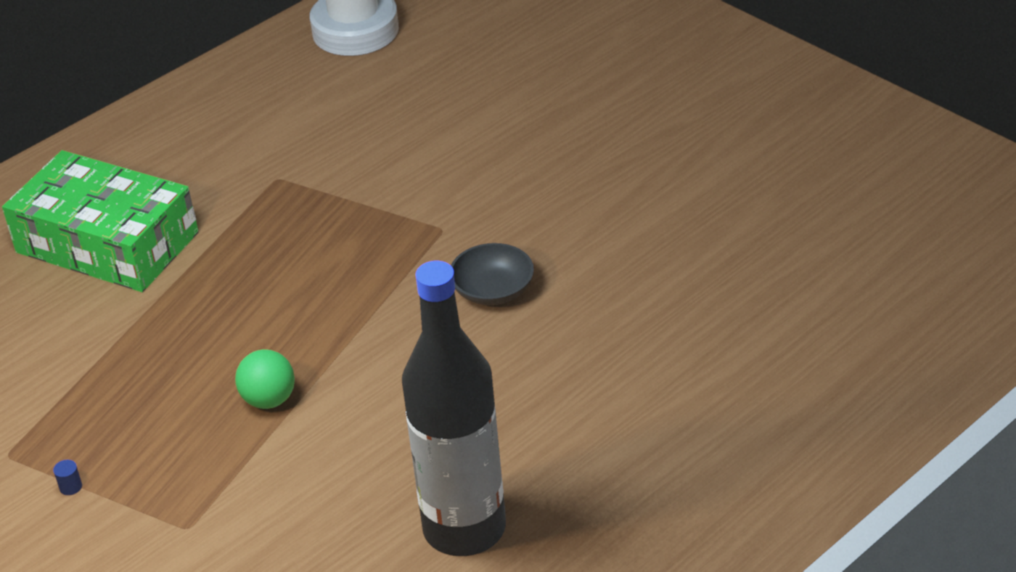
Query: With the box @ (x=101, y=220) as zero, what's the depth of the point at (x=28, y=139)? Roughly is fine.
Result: 1.5 m.
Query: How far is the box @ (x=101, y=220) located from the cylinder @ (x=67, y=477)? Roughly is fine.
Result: roughly 0.3 m
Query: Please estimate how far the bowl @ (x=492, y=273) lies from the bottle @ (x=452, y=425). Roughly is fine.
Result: Estimated: 0.4 m.
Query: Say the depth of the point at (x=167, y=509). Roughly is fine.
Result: About 1.8 m.
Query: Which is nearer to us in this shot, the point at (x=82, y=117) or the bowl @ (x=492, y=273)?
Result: The closer one is the bowl @ (x=492, y=273).
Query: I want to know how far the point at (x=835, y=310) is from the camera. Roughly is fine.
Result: It's 1.9 m away.
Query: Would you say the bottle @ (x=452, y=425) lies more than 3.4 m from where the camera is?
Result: no
